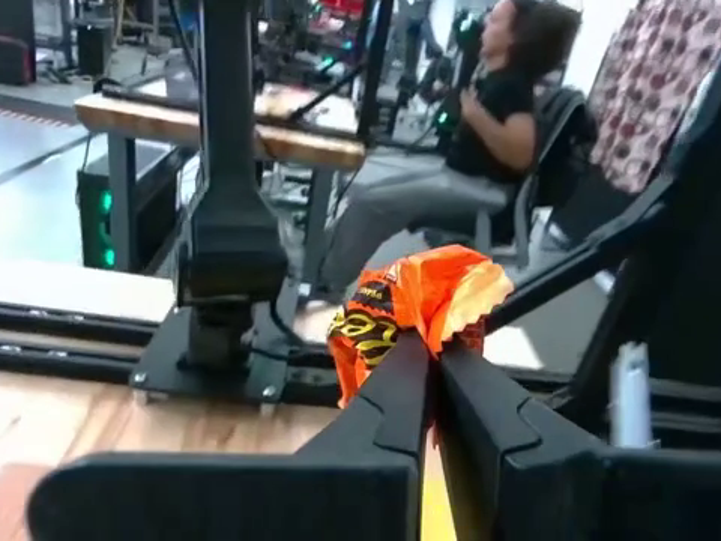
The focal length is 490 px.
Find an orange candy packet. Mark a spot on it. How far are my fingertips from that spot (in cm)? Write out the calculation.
Where the fingertips would meet: pixel (432, 360), depth ≈ 11.0 cm
Orange candy packet: pixel (410, 310), depth ≈ 10.7 cm
Ahead = object depth − fingertip depth = 10.7 − 11.0 = -0.3 cm
Right of the fingertips ≈ -0.5 cm
Down from the fingertips ≈ -1.1 cm
Total distance = √(ahead² + right² + down²) = √((-0.3)² + (-0.5)² + (-1.1)²) = 1.2 cm
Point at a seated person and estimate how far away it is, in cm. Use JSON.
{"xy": [497, 105], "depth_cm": 177.8}
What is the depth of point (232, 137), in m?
0.380
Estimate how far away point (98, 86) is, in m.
1.463
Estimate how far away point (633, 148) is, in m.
3.118
